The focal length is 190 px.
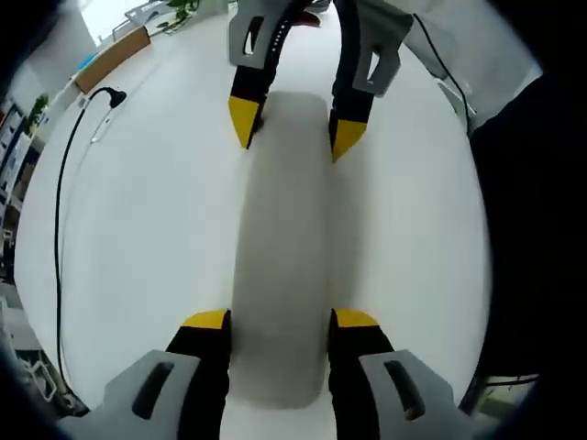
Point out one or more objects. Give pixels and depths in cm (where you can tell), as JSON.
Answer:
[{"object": "white table", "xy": [138, 229], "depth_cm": 13.4}, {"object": "plug", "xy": [116, 98]}, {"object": "wooden box", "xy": [109, 59]}, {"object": "long grey cutlery case", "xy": [283, 238], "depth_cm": 10.1}]

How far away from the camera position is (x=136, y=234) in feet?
0.435

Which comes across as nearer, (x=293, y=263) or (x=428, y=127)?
(x=293, y=263)

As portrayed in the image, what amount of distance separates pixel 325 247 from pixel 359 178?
3.11 inches

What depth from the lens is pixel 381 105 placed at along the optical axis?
0.180 metres

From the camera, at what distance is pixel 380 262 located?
0.130 meters

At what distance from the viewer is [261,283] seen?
0.093m

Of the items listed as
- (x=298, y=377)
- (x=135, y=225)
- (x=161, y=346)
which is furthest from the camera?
(x=135, y=225)

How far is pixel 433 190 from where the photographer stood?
149 mm

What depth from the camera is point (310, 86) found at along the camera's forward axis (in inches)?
7.24

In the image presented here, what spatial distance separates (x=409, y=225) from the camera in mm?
139

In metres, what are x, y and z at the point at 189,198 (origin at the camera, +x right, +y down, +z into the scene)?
(-0.079, -0.019, 0.142)

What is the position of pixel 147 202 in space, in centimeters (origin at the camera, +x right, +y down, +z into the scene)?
(-12.6, -1.8, 14.1)

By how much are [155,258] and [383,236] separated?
0.592ft

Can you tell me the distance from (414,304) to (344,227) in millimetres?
87

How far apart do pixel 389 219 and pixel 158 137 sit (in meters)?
0.241

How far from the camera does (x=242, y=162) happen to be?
0.151 m

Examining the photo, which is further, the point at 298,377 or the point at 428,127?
the point at 428,127
